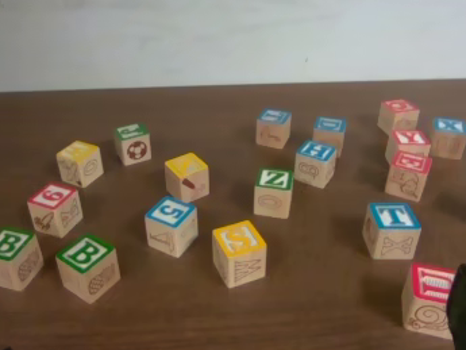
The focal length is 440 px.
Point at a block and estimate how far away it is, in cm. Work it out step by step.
Location: (239, 249)
Edge pixels: (231, 224), (247, 281)
Span in pixels = √((247 − 231)² + (281 − 224)²) = 59 px
True span ≈ 4.1 cm
Depth = focal length × true span / span in pixels = 440 × 4.1 / 59 = 30.6 cm
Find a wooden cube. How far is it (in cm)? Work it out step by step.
Location: (87, 260)
Edge pixels: (64, 286), (114, 248)
Span in pixels = √((114 − 64)² + (286 − 248)²) = 63 px
True span ≈ 4.4 cm
Depth = focal length × true span / span in pixels = 440 × 4.4 / 63 = 30.7 cm
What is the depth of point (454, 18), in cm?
57.9
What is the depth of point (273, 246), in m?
0.344
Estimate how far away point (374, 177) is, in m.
0.420
